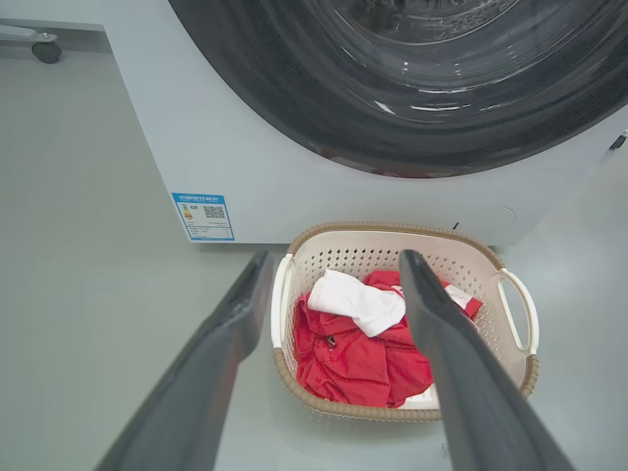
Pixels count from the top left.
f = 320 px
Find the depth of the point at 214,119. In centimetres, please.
36.3 centimetres
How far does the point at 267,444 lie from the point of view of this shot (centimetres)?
39.6 centimetres
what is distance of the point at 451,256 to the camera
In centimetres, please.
44.7 centimetres
